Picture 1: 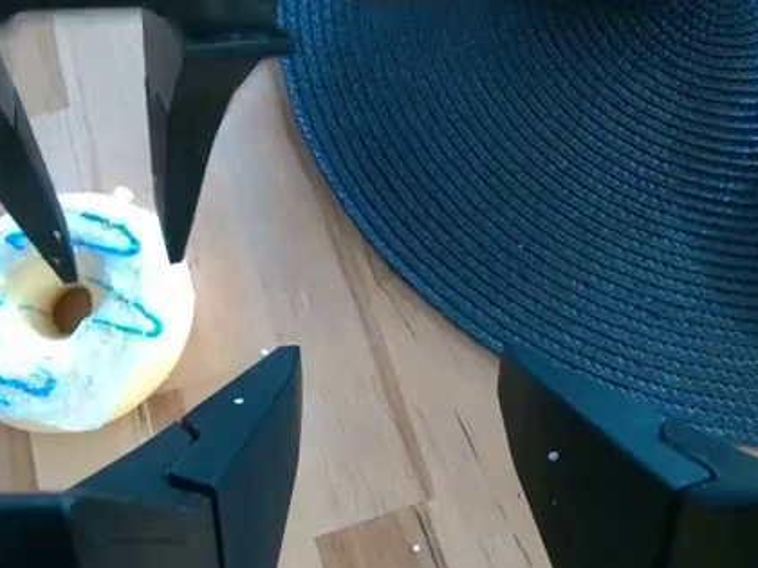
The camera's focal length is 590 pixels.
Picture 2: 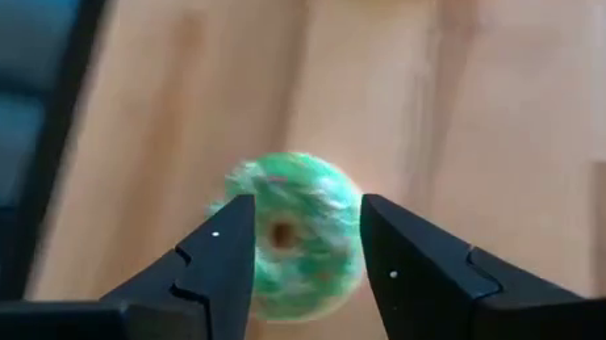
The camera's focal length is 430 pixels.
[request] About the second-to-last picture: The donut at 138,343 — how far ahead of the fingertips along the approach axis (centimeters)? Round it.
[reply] 7 centimeters
